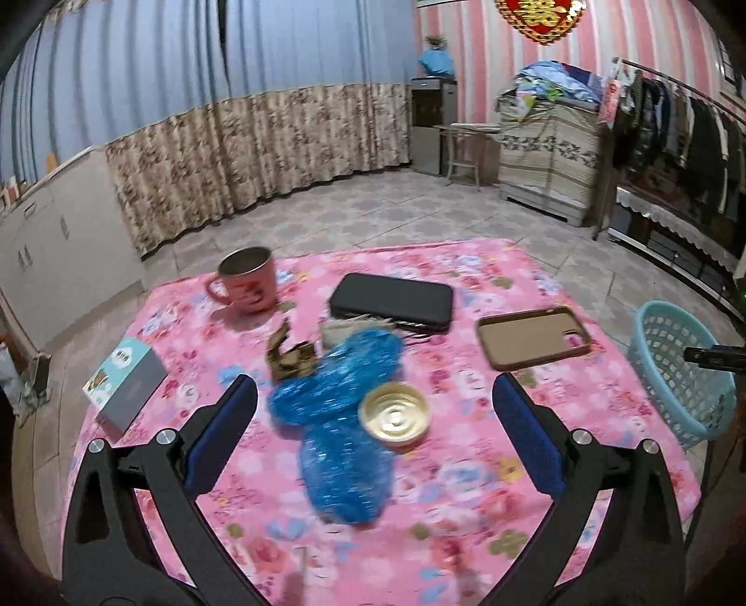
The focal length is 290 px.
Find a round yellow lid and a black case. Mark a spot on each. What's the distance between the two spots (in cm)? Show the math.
Round yellow lid: at (394, 415), depth ≈ 24.3 cm
Black case: at (392, 301), depth ≈ 35.6 cm
Offset across the image ≈ 10.1 cm
Depth offset = 35.6 − 24.3 = 11.3 cm
Distance = √(offset across the image² + depth offset²) = √(10.1² + 11.3²) = 15.2 cm
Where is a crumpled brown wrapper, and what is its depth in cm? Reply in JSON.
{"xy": [287, 354], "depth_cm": 27.9}
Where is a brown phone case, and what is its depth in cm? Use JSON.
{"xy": [534, 336], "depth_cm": 30.6}
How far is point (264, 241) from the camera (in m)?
1.670
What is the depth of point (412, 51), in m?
2.205
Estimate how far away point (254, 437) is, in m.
0.229
